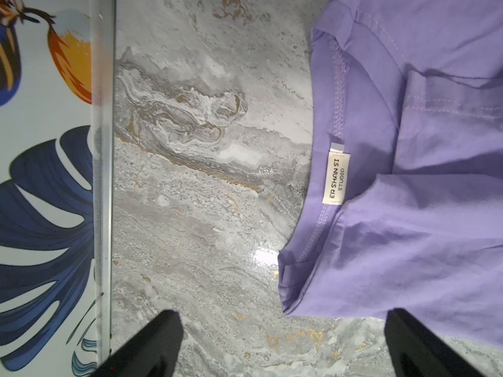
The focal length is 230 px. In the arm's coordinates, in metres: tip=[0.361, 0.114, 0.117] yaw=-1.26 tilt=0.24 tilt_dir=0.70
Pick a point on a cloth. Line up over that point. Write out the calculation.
Cloth: pixel (465, 95)
Where the gripper would land: (295, 223)
Error right in the picture: about 0.119 m
Error up in the picture: about 0.096 m
Picture right, in the arm's axes = (cos(yaw), sin(yaw)) = (cos(-1.26), sin(-1.26)) = (0.306, -0.952)
Picture up, in the arm's axes = (-sin(yaw), cos(yaw)) = (0.952, 0.306)
Move = error right * picture right + error up * picture up = 0.119 * (0.306, -0.952) + 0.096 * (0.952, 0.306) = (0.128, -0.084) m
Goal = tip + move = (0.361, 0.114) + (0.128, -0.084) = (0.489, 0.030) m
Length of the move = sqrt(0.128^2 + (-0.084)^2) = 0.153 m
Lined up already (within 0.02 m)? 0.153 >= 0.02, so no
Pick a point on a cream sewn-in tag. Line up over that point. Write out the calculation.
Cream sewn-in tag: pixel (337, 159)
Where the gripper would land: (295, 223)
Error right in the picture: about 0.033 m
Error up in the picture: about 0.053 m
Picture right, in the arm's axes = (cos(yaw), sin(yaw)) = (cos(-1.26), sin(-1.26)) = (0.306, -0.952)
Picture up, in the arm's axes = (-sin(yaw), cos(yaw)) = (0.952, 0.306)
Move = error right * picture right + error up * picture up = 0.033 * (0.306, -0.952) + 0.053 * (0.952, 0.306) = (0.061, -0.015) m
Goal = tip + move = (0.361, 0.114) + (0.061, -0.015) = (0.422, 0.099) m
Length of the move = sqrt(0.061^2 + (-0.015)^2) = 0.063 m
Lined up already (within 0.02 m)? 0.063 >= 0.02, so no
